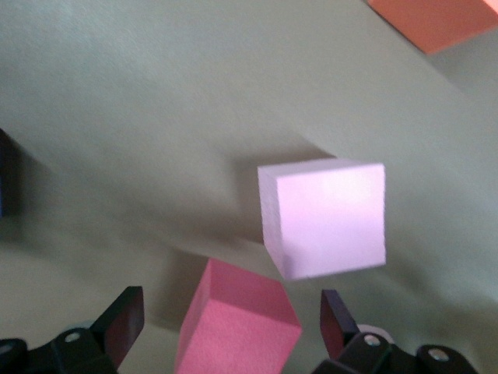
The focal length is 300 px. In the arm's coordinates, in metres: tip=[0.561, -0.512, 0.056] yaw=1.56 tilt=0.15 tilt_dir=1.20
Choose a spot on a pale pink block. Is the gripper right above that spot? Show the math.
Pale pink block: at (323, 218)
Where the gripper would land: (231, 295)
Error right in the picture: about 0.051 m
Error up in the picture: about 0.046 m
Picture right, in the arm's axes = (cos(yaw), sin(yaw)) = (cos(1.56), sin(1.56)) = (0.011, 1.000)
Picture up, in the arm's axes = (-sin(yaw), cos(yaw)) = (-1.000, 0.011)
Move = error right * picture right + error up * picture up = 0.051 * (0.011, 1.000) + 0.046 * (-1.000, 0.011) = (-0.045, 0.052) m
Target = tip + move = (0.561, -0.512) + (-0.045, 0.052) = (0.516, -0.460) m
Distance to move = sqrt((-0.045)^2 + 0.052^2) = 0.069 m
Lined up (within 0.02 m)? 0.069 >= 0.02, so no
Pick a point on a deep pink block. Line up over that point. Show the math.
Deep pink block: at (237, 323)
Where the gripper would land: (231, 295)
Error right in the picture: about 0.003 m
Error up in the picture: about -0.013 m
Picture right, in the arm's axes = (cos(yaw), sin(yaw)) = (cos(1.56), sin(1.56)) = (0.011, 1.000)
Picture up, in the arm's axes = (-sin(yaw), cos(yaw)) = (-1.000, 0.011)
Move = error right * picture right + error up * picture up = 0.003 * (0.011, 1.000) + (-0.013) * (-1.000, 0.011) = (0.013, 0.003) m
Target = tip + move = (0.561, -0.512) + (0.013, 0.003) = (0.574, -0.509) m
Distance to move = sqrt(0.013^2 + 0.003^2) = 0.013 m
Already lined up (within 0.02 m)? 0.013 < 0.02, so yes
